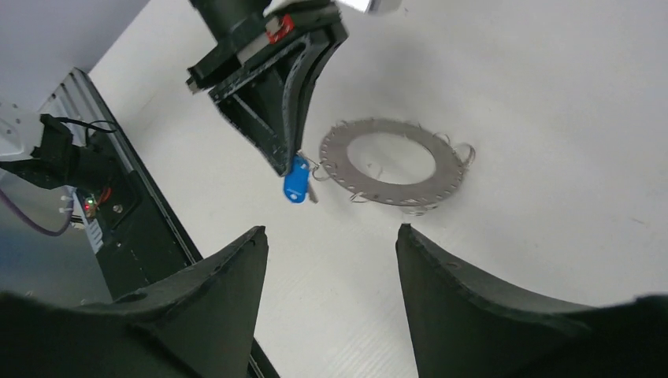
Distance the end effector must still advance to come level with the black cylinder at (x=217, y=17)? 13.8cm
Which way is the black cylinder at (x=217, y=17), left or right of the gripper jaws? Left
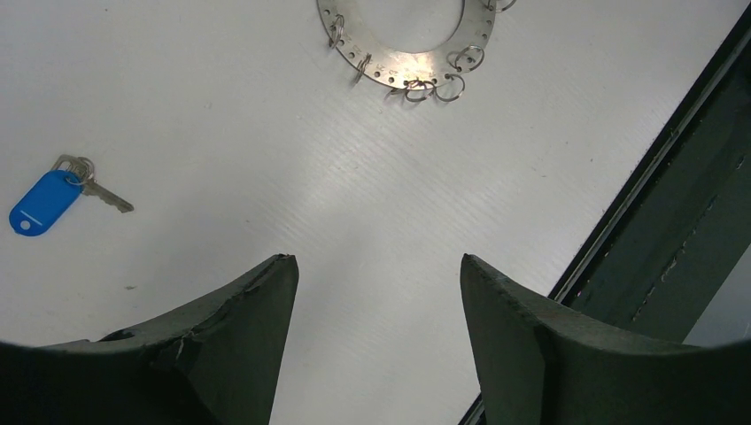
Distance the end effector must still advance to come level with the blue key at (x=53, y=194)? 8.2cm
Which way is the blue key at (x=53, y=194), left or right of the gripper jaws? Left
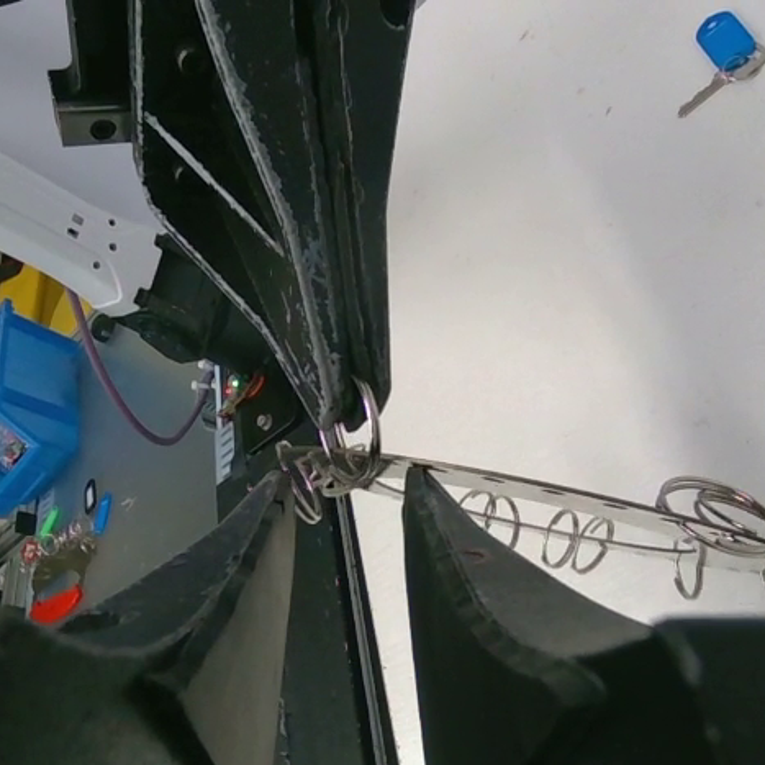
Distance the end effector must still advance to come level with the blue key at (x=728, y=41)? 33.2cm
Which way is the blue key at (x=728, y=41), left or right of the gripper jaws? Right
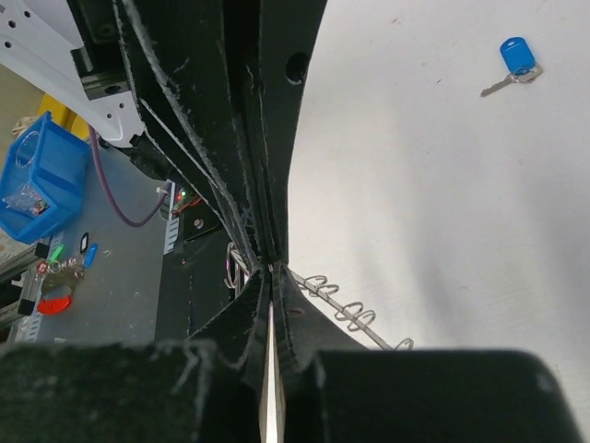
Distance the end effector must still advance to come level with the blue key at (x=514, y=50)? 28.9cm
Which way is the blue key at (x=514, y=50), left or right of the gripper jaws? Right
